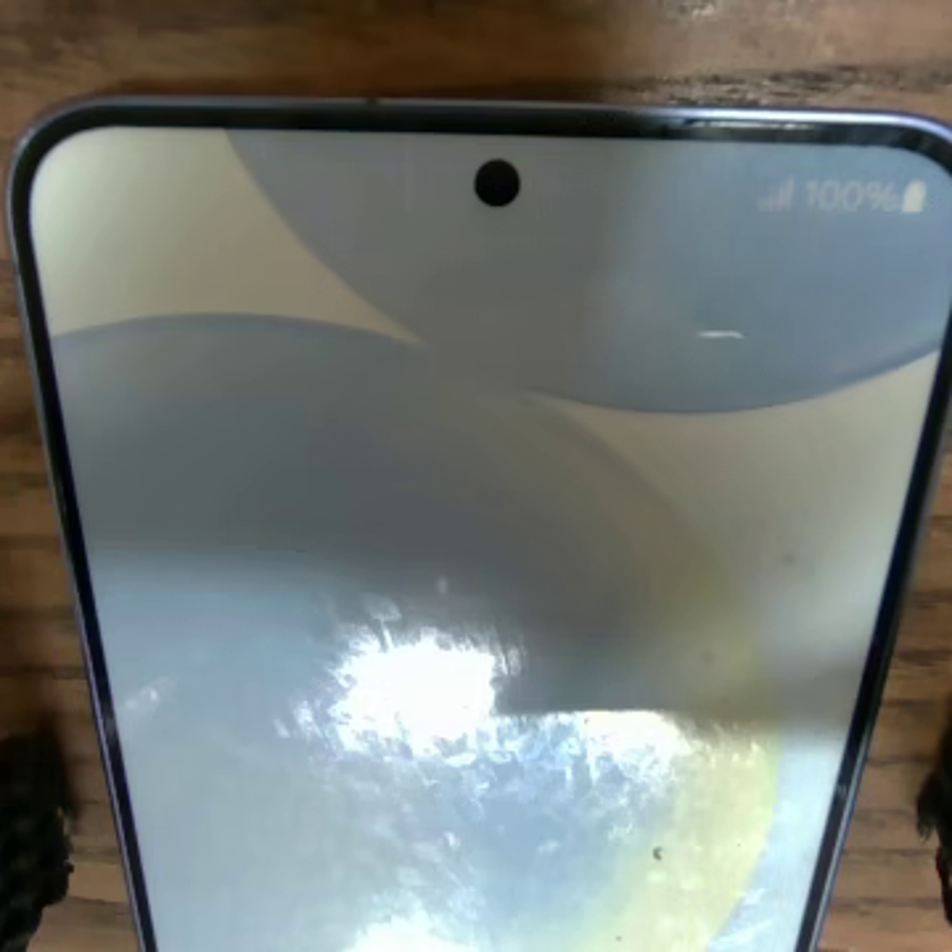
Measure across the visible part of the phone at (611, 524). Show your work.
True size ~ 8.3 cm
Edges: (64, 524), (921, 524)
Size in pixels = 921 - 64 = 857 px
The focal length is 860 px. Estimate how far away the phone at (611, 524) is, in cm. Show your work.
Depth = focal length * true size / size in pixels = 860 * 8.3 / 857 = 8.3 cm
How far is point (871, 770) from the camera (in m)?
0.095
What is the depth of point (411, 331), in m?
0.076
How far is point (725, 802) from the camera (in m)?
0.096
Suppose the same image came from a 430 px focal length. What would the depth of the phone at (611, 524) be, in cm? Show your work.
Depth = focal length * true size / size in pixels = 430 * 8.3 / 857 = 4.2 cm
